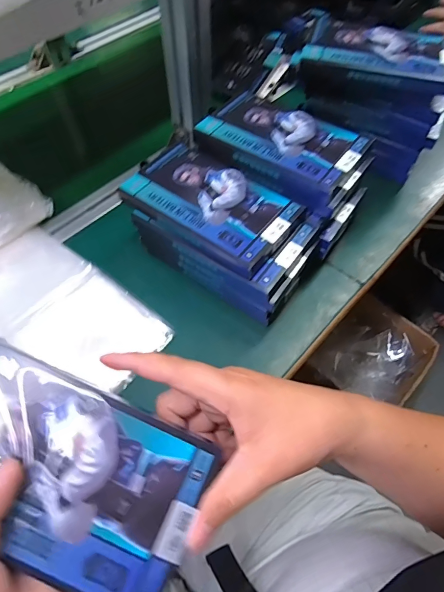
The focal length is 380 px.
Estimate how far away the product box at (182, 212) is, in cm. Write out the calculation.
Edge pixels: (147, 164), (280, 246)
Real size: about 15.5 cm
Apparent size = sqrt((280 - 147)^2 + (246 - 164)^2) = 156 px
Distance from the camera = focal length * real size / apparent size = 380 * 15.5 / 156 = 37.8 cm
